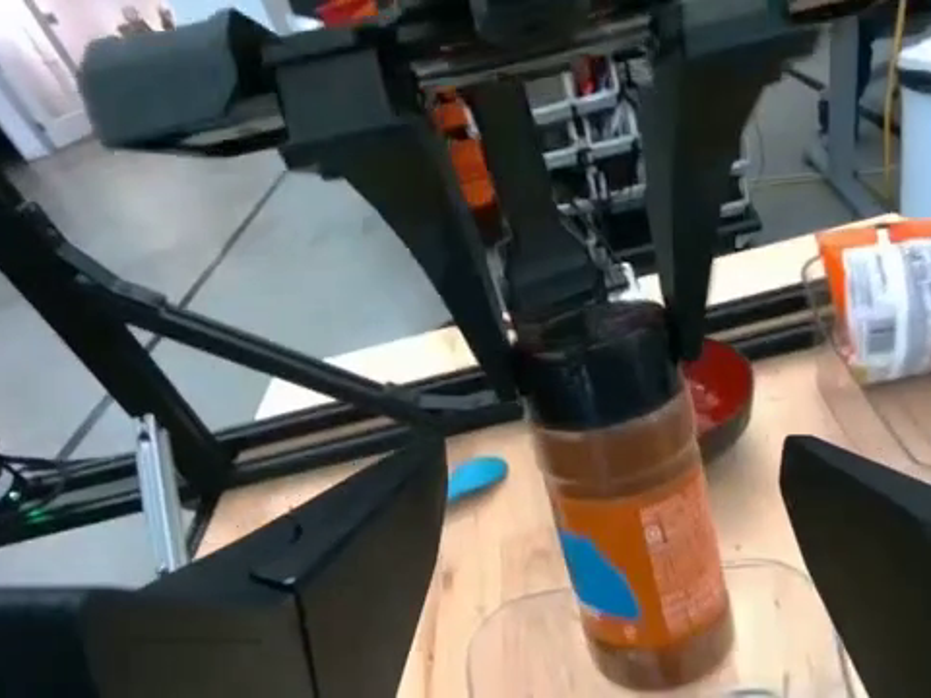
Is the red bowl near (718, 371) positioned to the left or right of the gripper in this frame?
Right.
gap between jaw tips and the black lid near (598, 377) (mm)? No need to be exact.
39 mm.
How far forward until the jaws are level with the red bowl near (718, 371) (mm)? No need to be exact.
350 mm.
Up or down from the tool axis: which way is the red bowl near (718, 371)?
Down.
